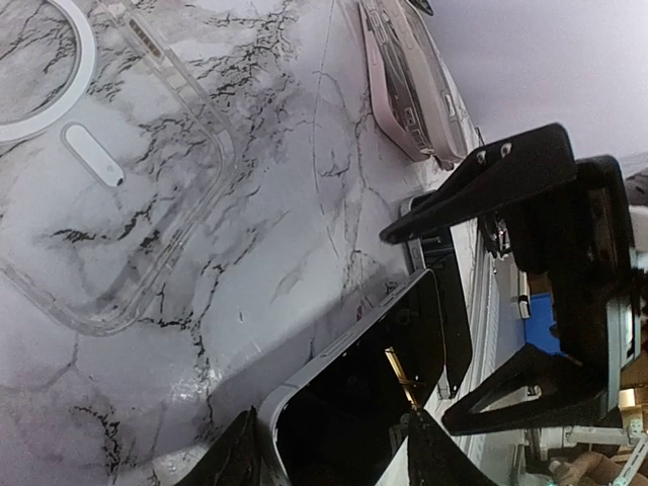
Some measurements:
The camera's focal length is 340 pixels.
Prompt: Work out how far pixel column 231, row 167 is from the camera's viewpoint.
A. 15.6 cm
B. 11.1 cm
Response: B

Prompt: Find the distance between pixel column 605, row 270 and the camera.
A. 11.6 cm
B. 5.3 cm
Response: A

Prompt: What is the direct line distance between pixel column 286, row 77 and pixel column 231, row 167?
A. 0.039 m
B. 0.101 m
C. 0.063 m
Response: C

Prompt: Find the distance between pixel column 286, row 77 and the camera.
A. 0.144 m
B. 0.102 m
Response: A

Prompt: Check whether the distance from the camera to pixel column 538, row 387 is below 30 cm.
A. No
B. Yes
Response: B

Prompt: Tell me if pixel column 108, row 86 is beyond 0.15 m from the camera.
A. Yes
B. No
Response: B

